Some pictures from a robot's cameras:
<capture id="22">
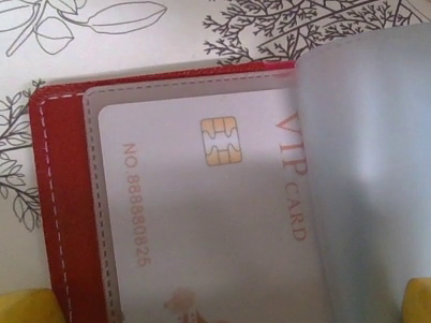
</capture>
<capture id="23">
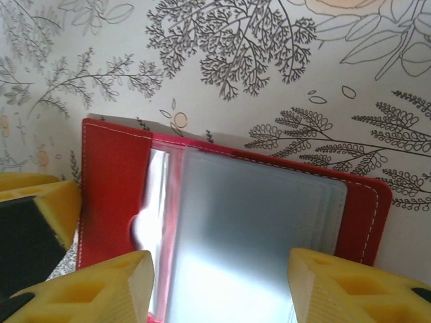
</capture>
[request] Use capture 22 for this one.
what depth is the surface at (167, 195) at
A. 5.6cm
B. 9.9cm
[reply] B
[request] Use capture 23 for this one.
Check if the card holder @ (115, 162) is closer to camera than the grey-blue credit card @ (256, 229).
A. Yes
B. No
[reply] B
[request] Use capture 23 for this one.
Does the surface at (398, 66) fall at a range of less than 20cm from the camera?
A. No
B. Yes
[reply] B
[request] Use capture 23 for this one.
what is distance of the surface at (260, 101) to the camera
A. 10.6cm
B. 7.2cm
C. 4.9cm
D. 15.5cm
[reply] A
